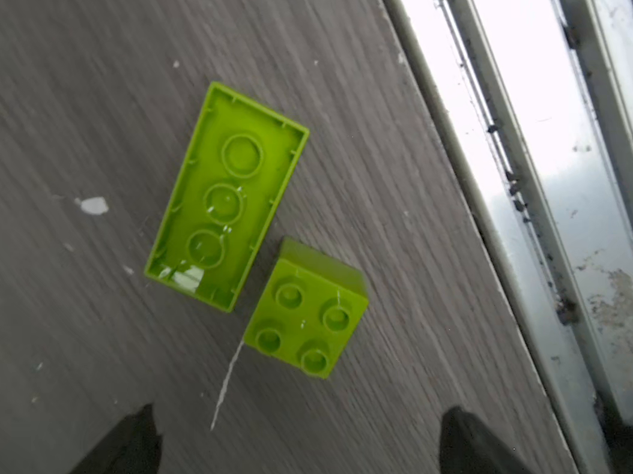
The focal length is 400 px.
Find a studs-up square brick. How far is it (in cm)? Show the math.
Position in the image: (305, 308)
Edges: (264, 289), (354, 332)
Size in the image = sqrt((354 - 264)**2 + (332 - 289)**2) = 100 px
Actual size ~ 3.1 cm
Depth = focal length * actual size / size in the image = 400 * 3.1 / 100 = 12.4 cm
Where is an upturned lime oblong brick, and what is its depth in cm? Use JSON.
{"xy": [226, 196], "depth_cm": 13.1}
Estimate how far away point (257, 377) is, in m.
0.16
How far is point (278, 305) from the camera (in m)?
0.12
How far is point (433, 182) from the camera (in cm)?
13.6
